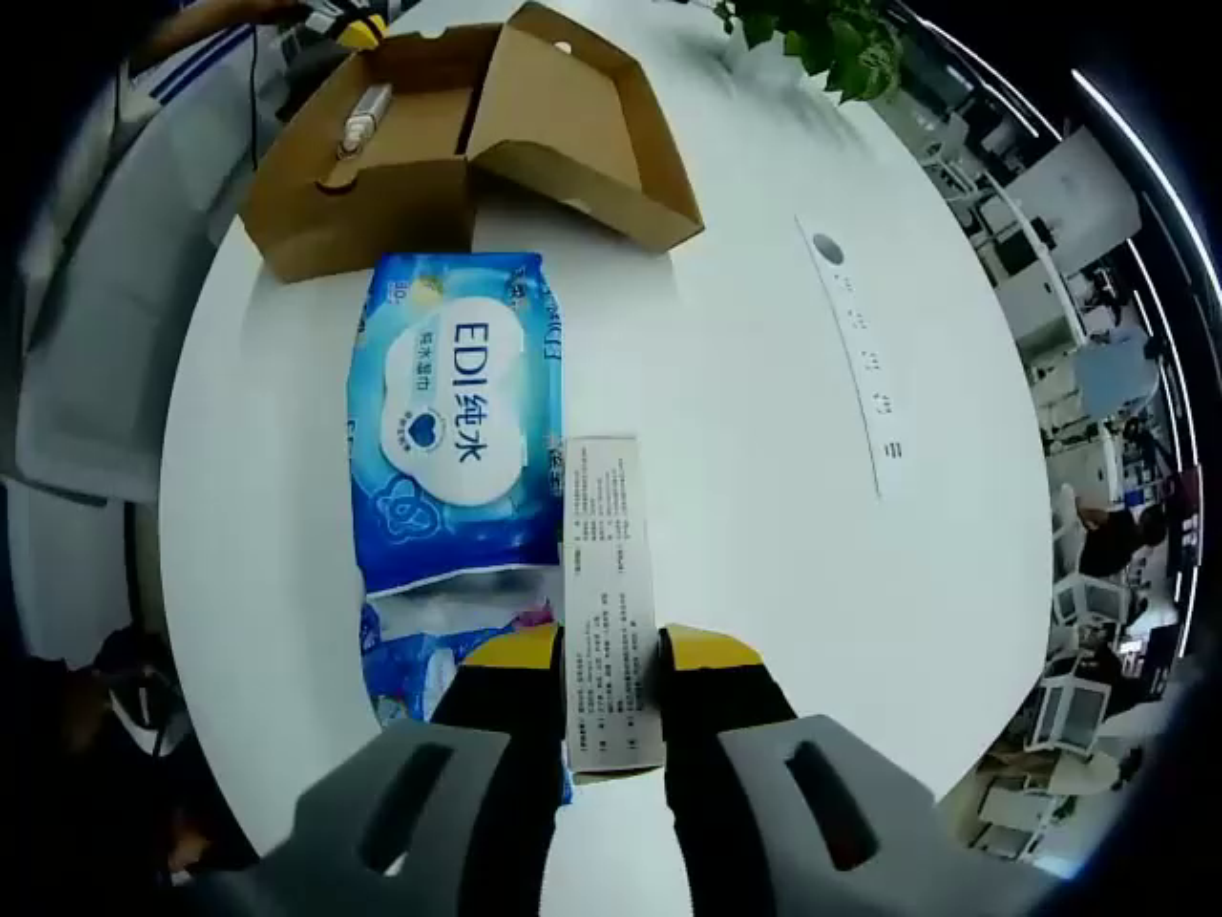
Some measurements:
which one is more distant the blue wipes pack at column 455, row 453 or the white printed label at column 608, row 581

The blue wipes pack.

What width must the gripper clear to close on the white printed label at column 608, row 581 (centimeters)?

Approximately 2.5 cm.

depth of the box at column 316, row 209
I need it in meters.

Approximately 0.154 m.

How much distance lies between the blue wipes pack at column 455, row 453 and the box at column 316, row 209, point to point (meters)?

Approximately 0.175 m.

